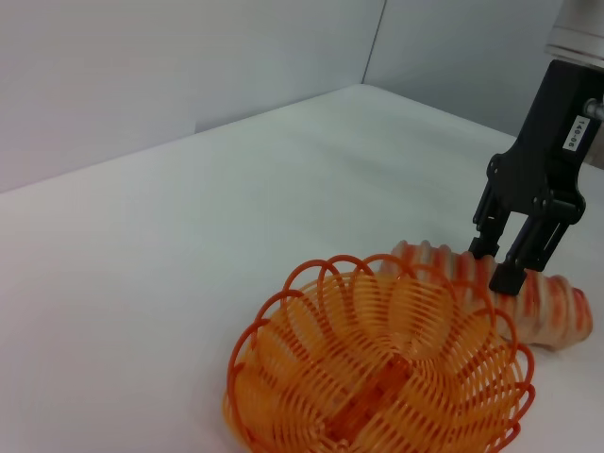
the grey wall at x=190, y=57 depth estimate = 52 cm
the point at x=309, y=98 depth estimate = 75 cm
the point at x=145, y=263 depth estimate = 38 cm
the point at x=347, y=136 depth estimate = 66 cm
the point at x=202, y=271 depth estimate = 39 cm
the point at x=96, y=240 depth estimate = 39 cm
